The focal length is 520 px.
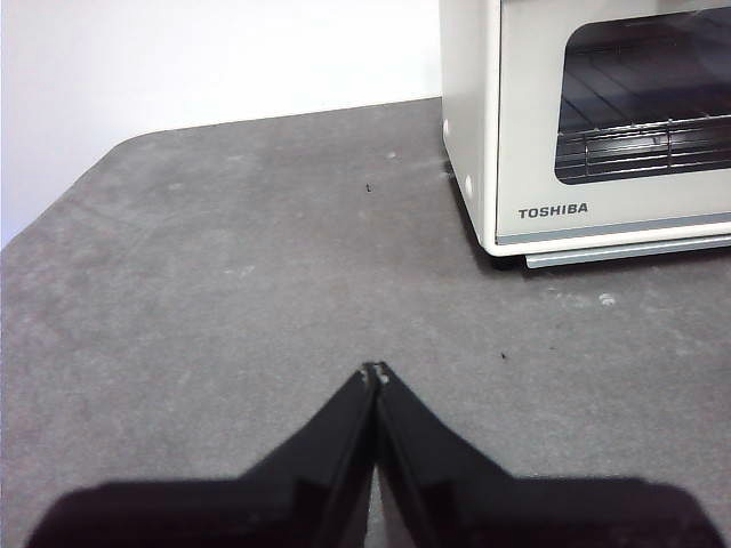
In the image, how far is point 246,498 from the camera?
5.5 centimetres

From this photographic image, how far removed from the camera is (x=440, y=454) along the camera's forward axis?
0.084 metres

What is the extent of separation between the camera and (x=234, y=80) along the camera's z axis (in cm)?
71.6

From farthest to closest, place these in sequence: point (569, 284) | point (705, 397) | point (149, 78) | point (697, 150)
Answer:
point (149, 78)
point (569, 284)
point (697, 150)
point (705, 397)

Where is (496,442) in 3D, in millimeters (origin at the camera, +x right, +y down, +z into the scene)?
(59, 80, 249)

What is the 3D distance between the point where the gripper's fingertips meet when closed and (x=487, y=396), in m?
0.165

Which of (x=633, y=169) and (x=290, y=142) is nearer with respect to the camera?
(x=633, y=169)

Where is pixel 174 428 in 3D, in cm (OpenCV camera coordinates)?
(-10.8, 8.3, 28.1)

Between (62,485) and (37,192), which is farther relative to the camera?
(37,192)

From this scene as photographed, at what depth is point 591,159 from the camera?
0.989 feet

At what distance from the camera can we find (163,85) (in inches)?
28.07

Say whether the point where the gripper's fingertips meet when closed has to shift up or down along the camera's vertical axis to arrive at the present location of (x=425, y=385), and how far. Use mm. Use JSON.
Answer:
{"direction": "down", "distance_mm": 31}

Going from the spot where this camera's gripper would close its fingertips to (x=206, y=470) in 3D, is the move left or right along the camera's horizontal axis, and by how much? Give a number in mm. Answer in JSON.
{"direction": "left", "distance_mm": 83}

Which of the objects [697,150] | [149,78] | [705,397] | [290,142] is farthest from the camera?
[149,78]

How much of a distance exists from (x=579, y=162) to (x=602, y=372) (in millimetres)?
120

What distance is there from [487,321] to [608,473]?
11.4 centimetres

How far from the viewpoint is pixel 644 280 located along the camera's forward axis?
1.107 feet

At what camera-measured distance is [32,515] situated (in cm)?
24.7

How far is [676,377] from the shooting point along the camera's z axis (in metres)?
0.269

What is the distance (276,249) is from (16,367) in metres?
0.195

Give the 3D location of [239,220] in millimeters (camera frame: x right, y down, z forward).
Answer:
(-125, -50, 483)

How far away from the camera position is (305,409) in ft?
0.922

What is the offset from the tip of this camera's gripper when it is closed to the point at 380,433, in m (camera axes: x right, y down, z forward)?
(0.000, 0.003, -0.017)

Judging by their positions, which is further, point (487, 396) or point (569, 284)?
point (569, 284)

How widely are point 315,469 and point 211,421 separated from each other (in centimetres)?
22.2

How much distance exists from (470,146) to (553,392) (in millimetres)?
167

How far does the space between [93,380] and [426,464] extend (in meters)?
0.302
